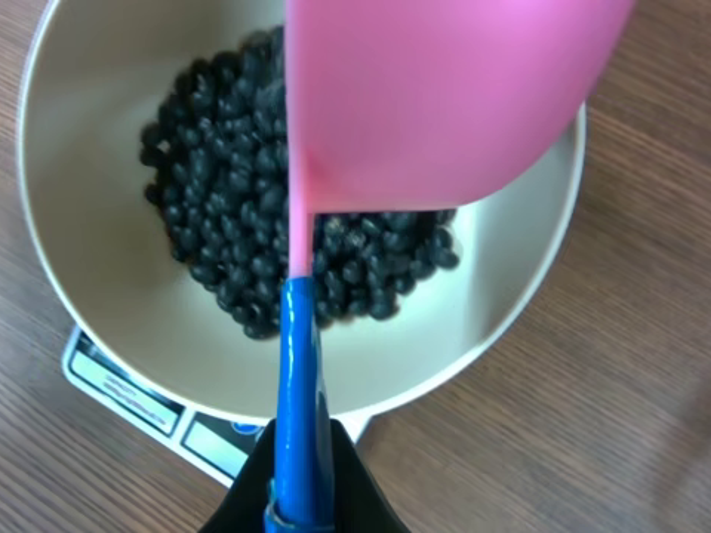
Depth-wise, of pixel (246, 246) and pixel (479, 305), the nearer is pixel (479, 305).
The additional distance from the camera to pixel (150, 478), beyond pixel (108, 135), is 0.08 m.
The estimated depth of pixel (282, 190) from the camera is 0.18 m.
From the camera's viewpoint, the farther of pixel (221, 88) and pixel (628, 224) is pixel (628, 224).
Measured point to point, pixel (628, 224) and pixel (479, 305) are 0.12 m apart.
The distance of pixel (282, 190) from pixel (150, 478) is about 0.19 m.
